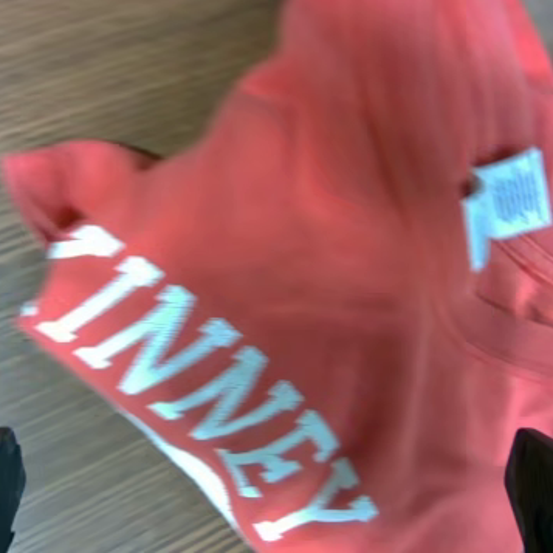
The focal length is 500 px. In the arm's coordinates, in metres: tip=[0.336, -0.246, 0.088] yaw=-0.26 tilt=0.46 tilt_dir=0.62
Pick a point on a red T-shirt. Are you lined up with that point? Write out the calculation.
Red T-shirt: at (265, 304)
Spot straight below the gripper: (208, 370)
Offset right in the picture ≈ 0.018 m
Offset up in the picture ≈ 0.019 m
Picture right, in the arm's axes = (cos(yaw), sin(yaw)) = (cos(-0.26), sin(-0.26)) = (0.966, -0.257)
Picture up, in the arm's axes = (-sin(yaw), cos(yaw)) = (0.257, 0.966)
Move = offset right * picture right + offset up * picture up = 0.018 * (0.966, -0.257) + 0.019 * (0.257, 0.966) = (0.022, 0.014) m
Target = tip + move = (0.336, -0.246) + (0.022, 0.014) = (0.358, -0.232) m
Length of the move = sqrt(0.022^2 + 0.014^2) = 0.026 m
Lined up (within 0.02 m)? 0.026 >= 0.02, so no
